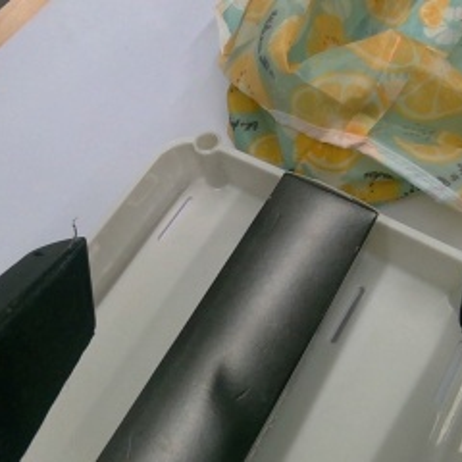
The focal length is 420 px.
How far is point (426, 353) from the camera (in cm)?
20.7
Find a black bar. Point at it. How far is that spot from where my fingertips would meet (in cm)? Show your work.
Where the fingertips would meet: pixel (266, 258), depth ≈ 11.4 cm
Black bar: pixel (256, 328), depth ≈ 17.0 cm
Ahead = object depth - fingertip depth = 17.0 - 11.4 = 5.6 cm
Right of the fingertips ≈ 0.1 cm
Down from the fingertips ≈ 3.2 cm
Straight-line distance = √(ahead² + right² + down²) = √(5.6² + 0.1² + 3.2²) = 6.5 cm
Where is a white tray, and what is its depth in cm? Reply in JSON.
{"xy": [154, 216], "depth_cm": 26.1}
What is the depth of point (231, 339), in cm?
16.9
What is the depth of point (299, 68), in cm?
19.0
